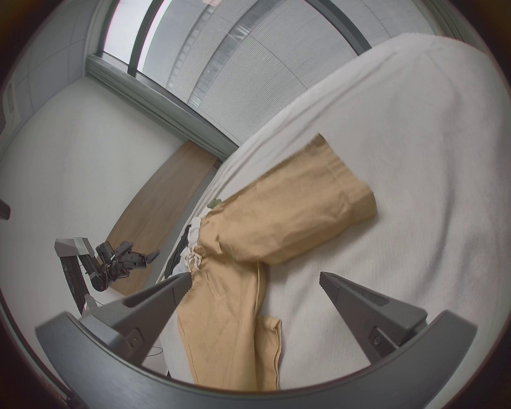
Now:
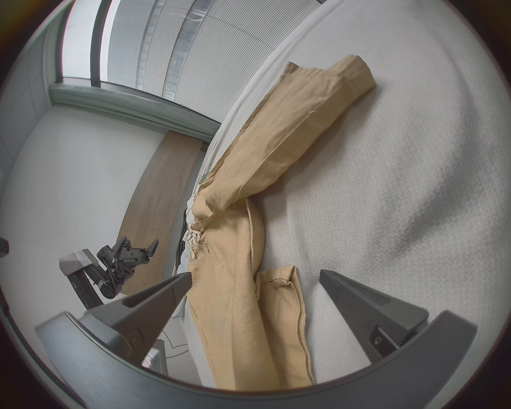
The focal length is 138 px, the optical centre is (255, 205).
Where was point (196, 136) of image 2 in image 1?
[211, 152]
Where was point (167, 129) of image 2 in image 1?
[186, 138]
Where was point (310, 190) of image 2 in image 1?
[305, 274]
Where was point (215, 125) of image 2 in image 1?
[232, 147]
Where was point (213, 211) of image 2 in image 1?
[223, 252]
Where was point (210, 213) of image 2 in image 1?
[219, 251]
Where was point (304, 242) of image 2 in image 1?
[292, 306]
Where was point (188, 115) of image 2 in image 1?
[210, 131]
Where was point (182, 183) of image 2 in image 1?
[188, 194]
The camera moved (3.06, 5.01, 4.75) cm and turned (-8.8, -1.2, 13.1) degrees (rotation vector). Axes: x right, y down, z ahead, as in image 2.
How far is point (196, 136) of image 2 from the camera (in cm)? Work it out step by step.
Same point in image 1: (211, 152)
Lens distortion: too large to triangulate
Estimated depth ≈ 126.0 cm
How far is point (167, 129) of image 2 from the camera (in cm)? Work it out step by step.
Same point in image 1: (186, 138)
Lens distortion: too large to triangulate
Estimated depth ≈ 115.9 cm
